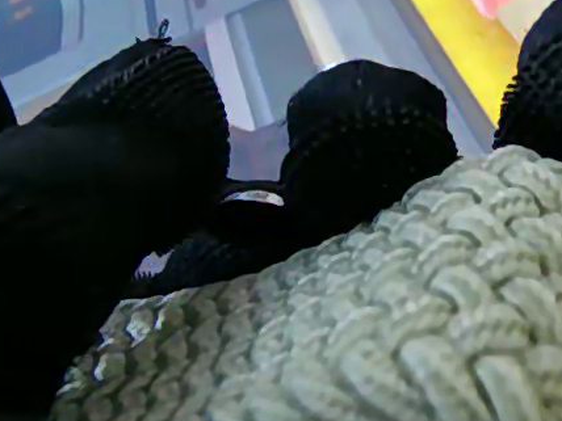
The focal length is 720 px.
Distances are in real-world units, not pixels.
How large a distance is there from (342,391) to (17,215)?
3.4cm

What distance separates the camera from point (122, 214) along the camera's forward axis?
80 mm

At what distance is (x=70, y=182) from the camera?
76 millimetres

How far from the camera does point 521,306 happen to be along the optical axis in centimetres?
6.9

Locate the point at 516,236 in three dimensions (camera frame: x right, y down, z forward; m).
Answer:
(0.025, 0.003, 0.074)

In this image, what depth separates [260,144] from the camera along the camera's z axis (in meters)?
0.660

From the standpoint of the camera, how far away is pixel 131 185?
82 millimetres

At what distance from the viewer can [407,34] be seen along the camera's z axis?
0.678 metres

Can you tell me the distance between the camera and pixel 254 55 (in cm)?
74.6

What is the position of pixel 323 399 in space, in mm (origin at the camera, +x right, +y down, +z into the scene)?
(4, 18, 71)

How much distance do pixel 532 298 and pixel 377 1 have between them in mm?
696

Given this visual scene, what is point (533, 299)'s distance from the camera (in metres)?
0.069

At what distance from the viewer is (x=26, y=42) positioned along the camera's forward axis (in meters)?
0.933

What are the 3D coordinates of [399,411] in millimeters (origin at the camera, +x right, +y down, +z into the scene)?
(11, 19, 68)
